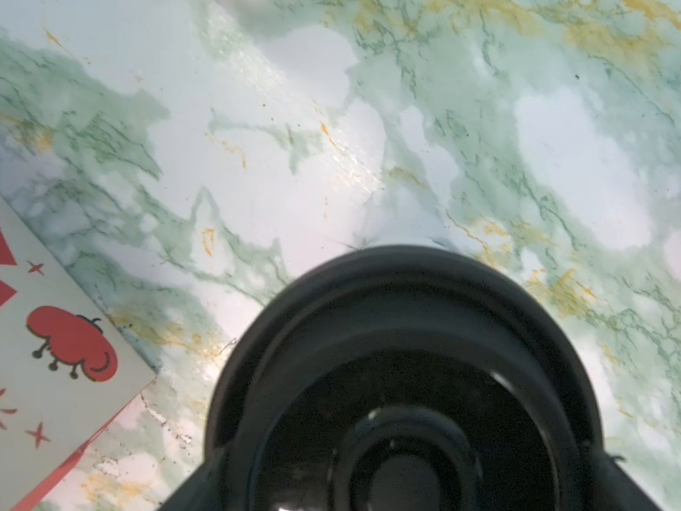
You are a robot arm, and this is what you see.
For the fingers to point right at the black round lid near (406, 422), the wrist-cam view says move up.
